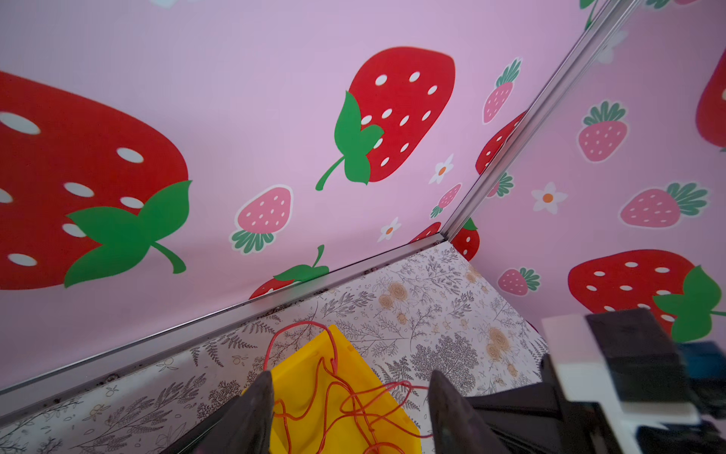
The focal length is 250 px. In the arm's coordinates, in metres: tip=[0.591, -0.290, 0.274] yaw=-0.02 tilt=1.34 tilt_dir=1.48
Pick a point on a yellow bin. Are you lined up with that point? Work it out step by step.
Yellow bin: pixel (293, 374)
Spot straight below the gripper: below the image
Gap right in the image ≈ -0.003 m
Gap up in the image ≈ 0.083 m
Image right, in the arm's axes = (cos(yaw), sin(yaw)) = (cos(-0.02), sin(-0.02)) = (1.000, -0.020)
Image up, in the arm's axes = (-sin(yaw), cos(yaw)) = (0.020, 1.000)
Move = gap right × image right + gap up × image up = -0.003 × (1.000, -0.020) + 0.083 × (0.020, 1.000) = (-0.001, 0.083) m
Goal = tip + move = (0.591, -0.290) + (-0.001, 0.083) = (0.590, -0.207) m
Length of the move = √((-0.001)² + 0.083²) = 0.083 m
Lined up (within 0.02 m)? 0.083 ≥ 0.02, so no
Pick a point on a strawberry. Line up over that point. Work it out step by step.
Strawberry: pixel (402, 87)
Spot straight below the gripper: below the image
Gap right in the image ≈ 0.050 m
Gap up in the image ≈ 0.291 m
Image right, in the arm's axes = (cos(yaw), sin(yaw)) = (cos(-0.02), sin(-0.02)) = (1.000, -0.020)
Image up, in the arm's axes = (-sin(yaw), cos(yaw)) = (0.020, 1.000)
Move = gap right × image right + gap up × image up = 0.050 × (1.000, -0.020) + 0.291 × (0.020, 1.000) = (0.056, 0.290) m
Goal = tip + move = (0.591, -0.290) + (0.056, 0.290) = (0.647, 0.000) m
Length of the move = √(0.056² + 0.290²) = 0.295 m
Lined up to begin with (within 0.02 m)? 0.295 ≥ 0.02, so no
